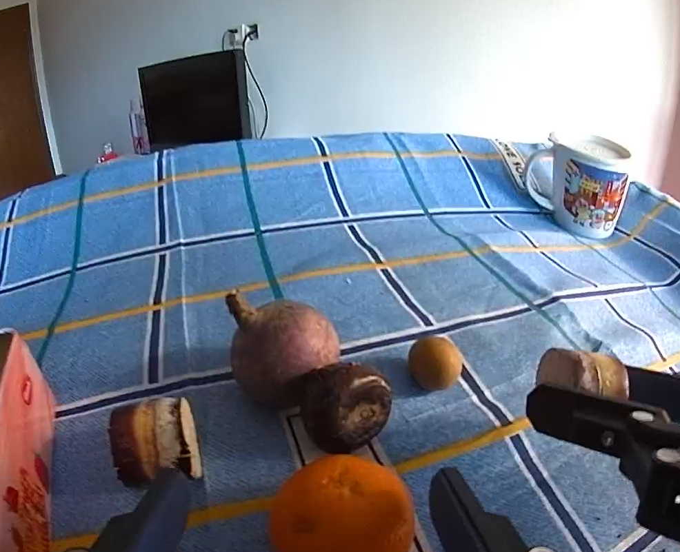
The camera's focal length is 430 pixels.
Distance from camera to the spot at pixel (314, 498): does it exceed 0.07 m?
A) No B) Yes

B) Yes

